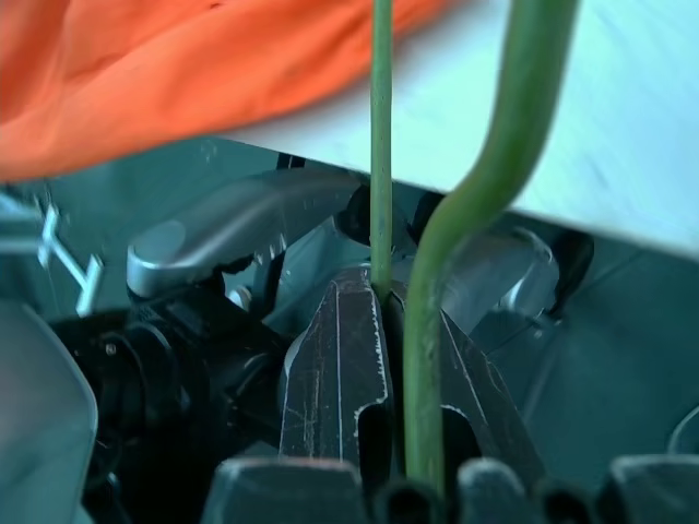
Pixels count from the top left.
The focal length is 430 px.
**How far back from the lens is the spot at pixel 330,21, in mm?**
170 mm.

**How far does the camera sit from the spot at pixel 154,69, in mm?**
201 mm.

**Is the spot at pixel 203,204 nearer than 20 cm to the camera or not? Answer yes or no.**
No.

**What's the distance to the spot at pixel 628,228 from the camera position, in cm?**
13.4 cm.

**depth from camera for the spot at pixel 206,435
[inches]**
12.5 in.

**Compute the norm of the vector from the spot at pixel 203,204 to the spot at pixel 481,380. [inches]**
17.5 in.

